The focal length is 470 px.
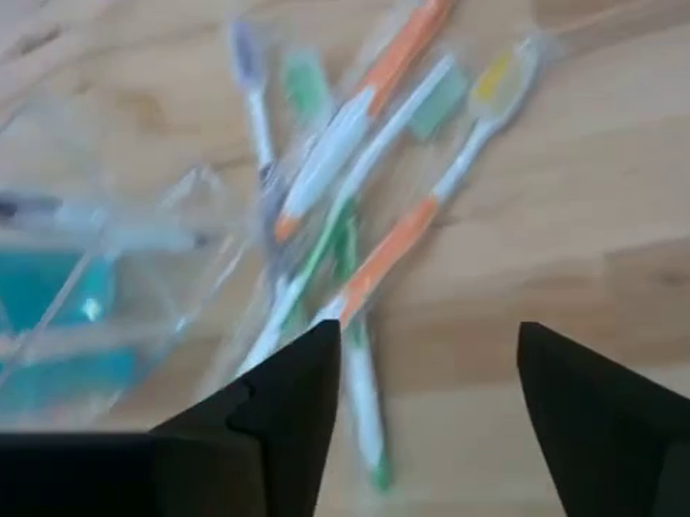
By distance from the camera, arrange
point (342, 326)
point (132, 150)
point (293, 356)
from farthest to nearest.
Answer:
1. point (132, 150)
2. point (342, 326)
3. point (293, 356)

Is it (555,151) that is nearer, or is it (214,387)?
(555,151)

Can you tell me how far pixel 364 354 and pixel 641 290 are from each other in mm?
109

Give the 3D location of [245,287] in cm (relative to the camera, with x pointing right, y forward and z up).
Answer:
(-4.5, 21.7, -1.3)

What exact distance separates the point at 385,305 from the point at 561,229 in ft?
0.247

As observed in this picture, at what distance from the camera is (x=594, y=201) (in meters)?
0.164

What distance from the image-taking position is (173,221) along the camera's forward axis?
0.236 metres

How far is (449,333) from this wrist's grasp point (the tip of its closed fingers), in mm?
81

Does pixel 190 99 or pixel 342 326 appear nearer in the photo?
pixel 342 326

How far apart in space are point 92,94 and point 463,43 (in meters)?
0.195

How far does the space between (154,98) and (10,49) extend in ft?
0.355

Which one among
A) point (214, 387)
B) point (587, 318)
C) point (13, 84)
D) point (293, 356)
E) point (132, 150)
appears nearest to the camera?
point (293, 356)

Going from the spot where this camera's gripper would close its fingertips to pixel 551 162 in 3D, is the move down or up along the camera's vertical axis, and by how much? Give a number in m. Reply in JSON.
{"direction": "up", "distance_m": 0.055}

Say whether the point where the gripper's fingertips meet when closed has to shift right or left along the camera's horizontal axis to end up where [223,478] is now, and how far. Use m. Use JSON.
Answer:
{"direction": "left", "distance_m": 0.033}

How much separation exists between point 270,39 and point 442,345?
157 mm

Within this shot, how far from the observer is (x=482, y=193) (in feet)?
0.590

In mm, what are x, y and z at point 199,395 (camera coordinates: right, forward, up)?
(-69, 228, -65)

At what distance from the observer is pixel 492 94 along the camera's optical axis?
179mm

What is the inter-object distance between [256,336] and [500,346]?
0.107 m

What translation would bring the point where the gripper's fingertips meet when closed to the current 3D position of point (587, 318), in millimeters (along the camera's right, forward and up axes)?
(69, 57, -3)

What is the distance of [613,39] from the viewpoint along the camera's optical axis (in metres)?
0.162

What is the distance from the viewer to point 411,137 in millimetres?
191

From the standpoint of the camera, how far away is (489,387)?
17.8cm

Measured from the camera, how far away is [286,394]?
7.1 cm

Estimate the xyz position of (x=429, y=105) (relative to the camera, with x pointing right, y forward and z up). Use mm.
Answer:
(35, 188, 62)

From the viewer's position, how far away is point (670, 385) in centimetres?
15.4

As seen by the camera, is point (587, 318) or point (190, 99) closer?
point (587, 318)
